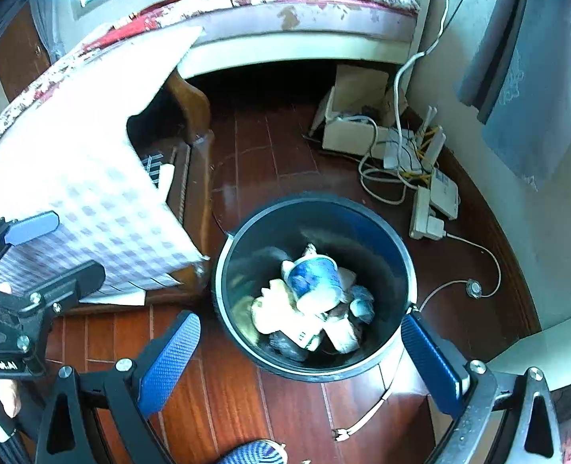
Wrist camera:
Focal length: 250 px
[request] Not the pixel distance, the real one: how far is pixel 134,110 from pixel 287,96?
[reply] Close to 0.950 m.
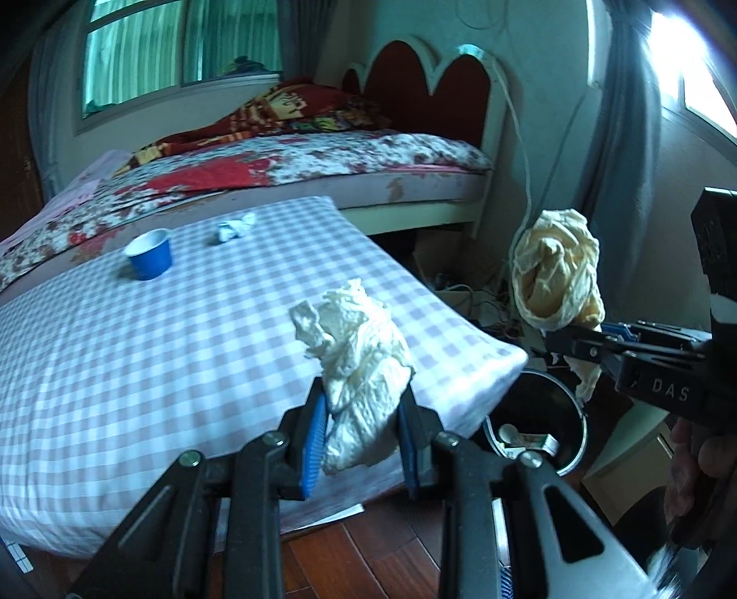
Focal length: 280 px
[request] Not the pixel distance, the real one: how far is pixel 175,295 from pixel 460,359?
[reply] Close to 0.350 m.
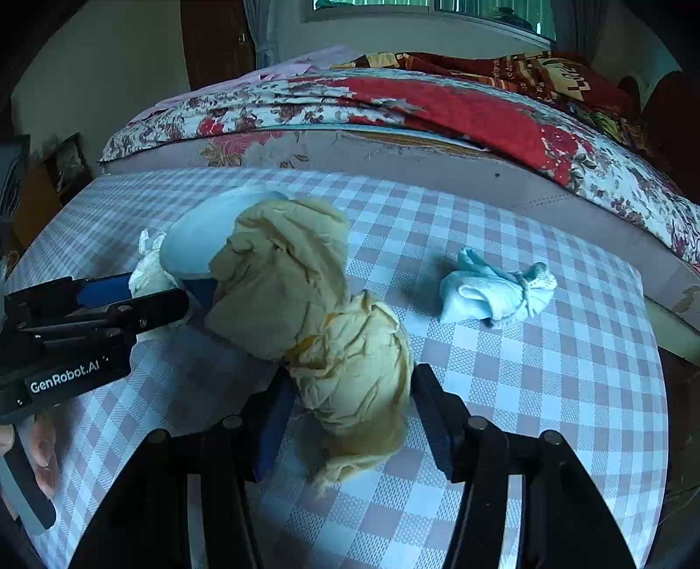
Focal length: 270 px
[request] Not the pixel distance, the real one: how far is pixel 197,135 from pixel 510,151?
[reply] Close to 0.458 m.
